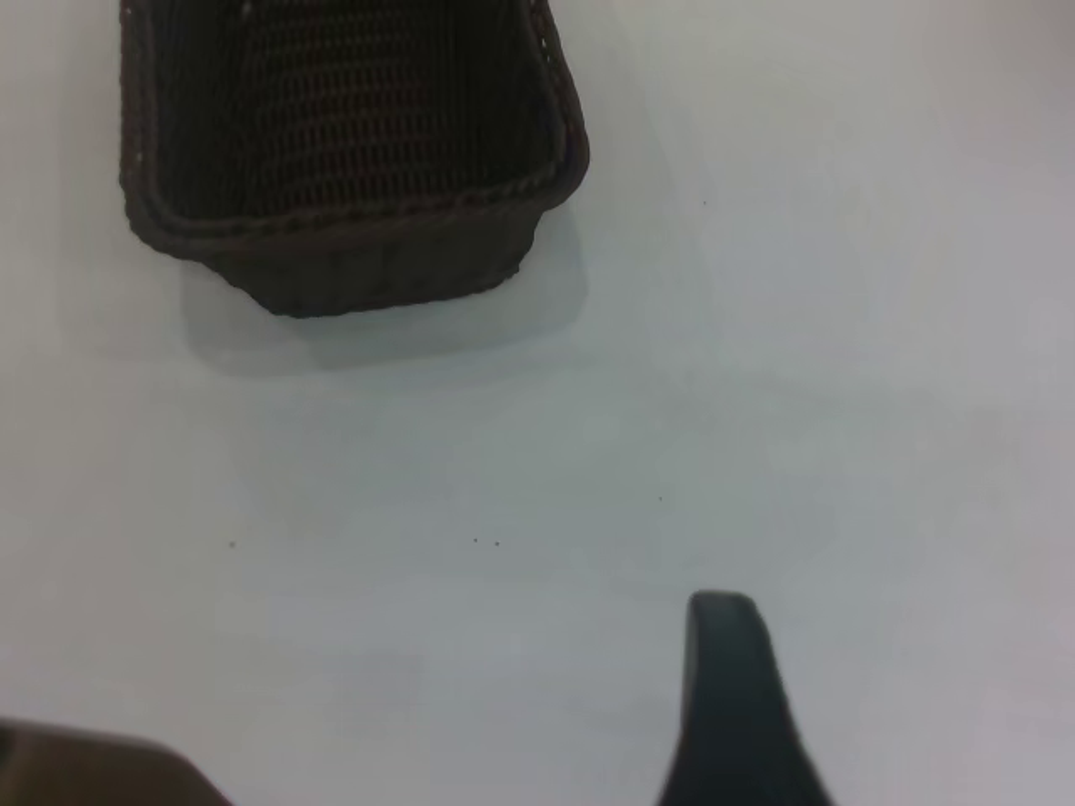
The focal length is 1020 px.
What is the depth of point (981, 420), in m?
0.503
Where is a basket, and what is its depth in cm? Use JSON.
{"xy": [361, 160], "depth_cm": 56.9}
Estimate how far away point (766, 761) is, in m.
0.089
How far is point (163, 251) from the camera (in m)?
0.424
